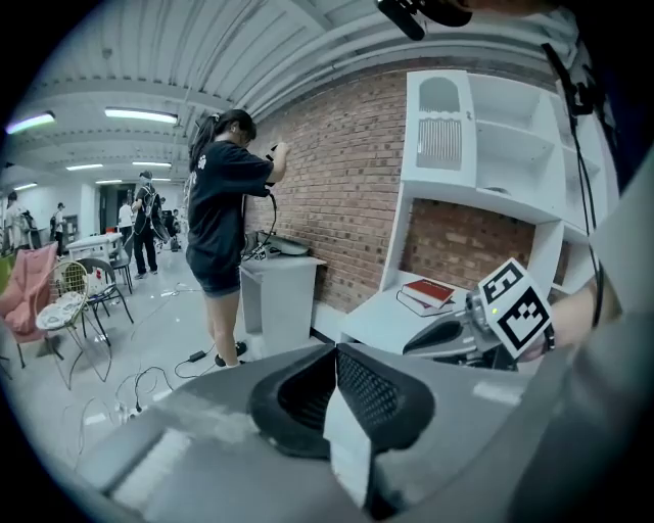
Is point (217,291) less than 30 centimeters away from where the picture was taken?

no

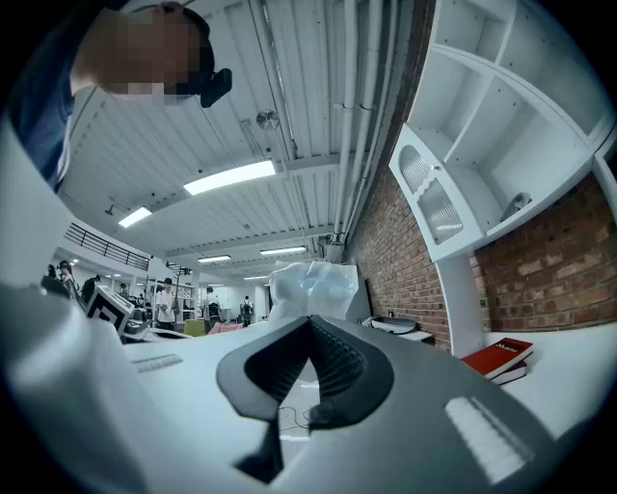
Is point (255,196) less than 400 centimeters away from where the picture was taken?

yes

